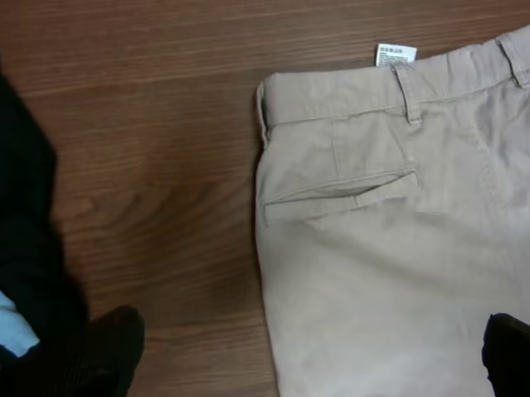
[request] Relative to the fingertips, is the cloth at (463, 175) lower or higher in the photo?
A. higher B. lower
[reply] A.
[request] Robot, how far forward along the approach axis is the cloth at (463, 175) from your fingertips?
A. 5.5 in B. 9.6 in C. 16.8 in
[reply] B.
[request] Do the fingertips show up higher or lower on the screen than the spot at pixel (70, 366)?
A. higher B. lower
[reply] A.
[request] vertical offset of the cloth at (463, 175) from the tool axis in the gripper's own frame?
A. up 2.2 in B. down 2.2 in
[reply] B.
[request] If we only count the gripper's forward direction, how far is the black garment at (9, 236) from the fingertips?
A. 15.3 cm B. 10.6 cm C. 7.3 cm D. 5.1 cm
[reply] A.
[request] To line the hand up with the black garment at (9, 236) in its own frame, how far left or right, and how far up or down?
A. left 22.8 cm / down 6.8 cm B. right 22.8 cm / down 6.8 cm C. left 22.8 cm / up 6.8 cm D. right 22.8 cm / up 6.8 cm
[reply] A.
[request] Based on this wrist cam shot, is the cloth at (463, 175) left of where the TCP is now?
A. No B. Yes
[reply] A.
